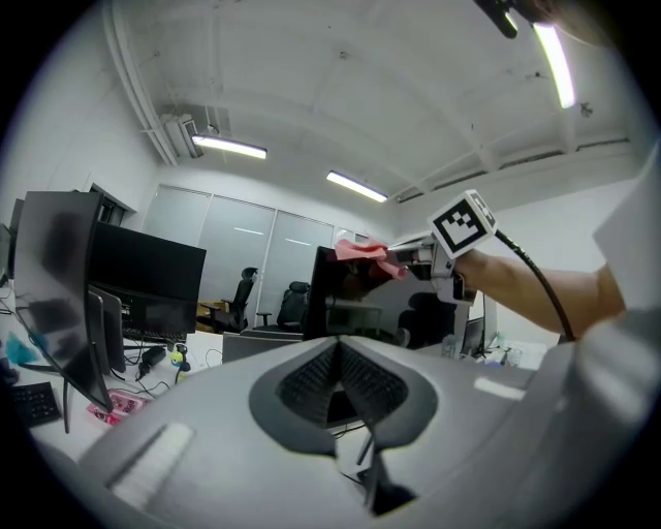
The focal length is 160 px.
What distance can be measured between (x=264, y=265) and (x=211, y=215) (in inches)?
49.26

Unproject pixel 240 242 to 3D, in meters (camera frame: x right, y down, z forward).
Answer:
(-1.514, -0.331, 2.320)

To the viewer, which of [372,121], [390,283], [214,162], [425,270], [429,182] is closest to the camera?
[425,270]

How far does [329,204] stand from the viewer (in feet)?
10.028

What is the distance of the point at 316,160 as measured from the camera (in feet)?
9.511

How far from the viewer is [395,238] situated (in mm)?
3741

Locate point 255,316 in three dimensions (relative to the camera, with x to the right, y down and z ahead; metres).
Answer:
(-1.263, 0.893, 2.327)

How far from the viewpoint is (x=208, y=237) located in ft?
6.897

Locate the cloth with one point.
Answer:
[363, 249]

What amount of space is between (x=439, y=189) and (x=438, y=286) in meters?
3.728

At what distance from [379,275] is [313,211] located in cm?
283.9

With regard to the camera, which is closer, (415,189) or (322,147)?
(322,147)

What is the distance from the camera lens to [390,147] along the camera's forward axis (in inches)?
89.28

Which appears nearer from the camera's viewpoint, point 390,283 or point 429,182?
point 390,283

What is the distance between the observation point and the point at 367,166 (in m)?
2.869

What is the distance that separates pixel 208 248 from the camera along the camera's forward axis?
209.6 cm

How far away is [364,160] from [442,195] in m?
1.795

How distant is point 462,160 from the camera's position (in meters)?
2.017
